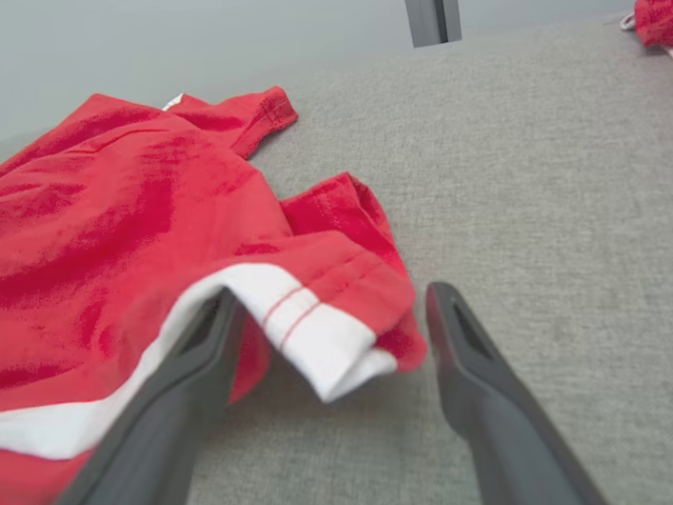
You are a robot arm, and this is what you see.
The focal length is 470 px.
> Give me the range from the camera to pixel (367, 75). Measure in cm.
32.8cm
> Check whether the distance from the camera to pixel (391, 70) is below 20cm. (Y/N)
N
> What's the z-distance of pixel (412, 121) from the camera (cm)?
25.5cm
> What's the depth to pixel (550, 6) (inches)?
22.4in
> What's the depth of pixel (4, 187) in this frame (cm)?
23.1cm
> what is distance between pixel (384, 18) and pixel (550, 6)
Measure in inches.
8.1in
